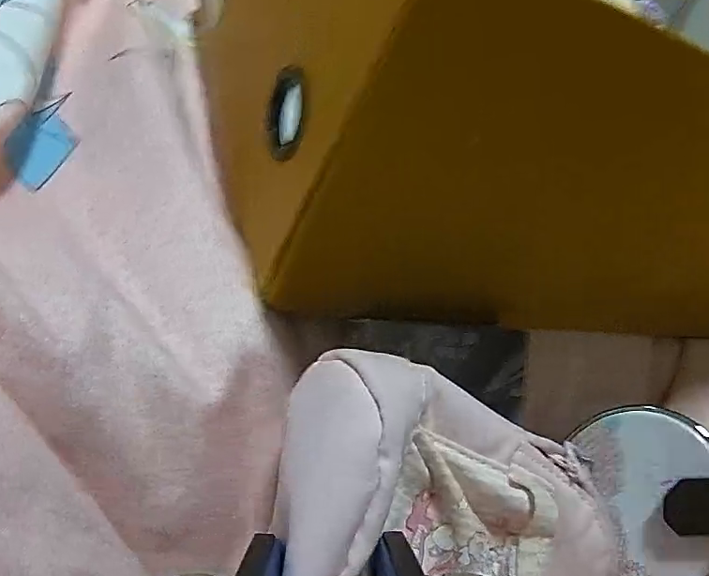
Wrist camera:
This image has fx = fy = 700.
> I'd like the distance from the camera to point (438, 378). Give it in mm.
Looks like 162 mm.
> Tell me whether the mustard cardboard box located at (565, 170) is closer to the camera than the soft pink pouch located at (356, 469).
no
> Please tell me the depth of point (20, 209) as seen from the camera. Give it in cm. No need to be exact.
20 cm from the camera.
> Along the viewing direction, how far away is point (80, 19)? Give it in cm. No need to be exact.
Roughly 29 cm from the viewpoint.
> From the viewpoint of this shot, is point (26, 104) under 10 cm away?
no
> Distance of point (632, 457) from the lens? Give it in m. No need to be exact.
Approximately 0.20 m.
